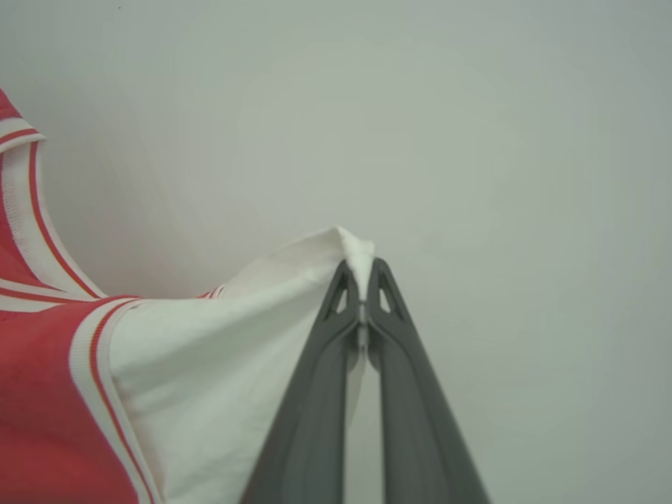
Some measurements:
Could you tell me how far apart the wall seen at column 612, row 174 and the point at column 278, row 52 really are (centimetres)?
30.6 centimetres
Less than 60 centimetres from the camera: is that where the wall seen at column 612, row 174 is?
Yes
How far is the point at column 278, row 52 from where the picture was taken (centimetres)?
29.3 centimetres
Could you tell me how far apart the point at column 535, row 166 and the point at column 446, row 76 really are (centimetres)?
10.8 centimetres
From this vantage point, how far off is the point at column 446, row 76 (centimetres)?
27.6 centimetres
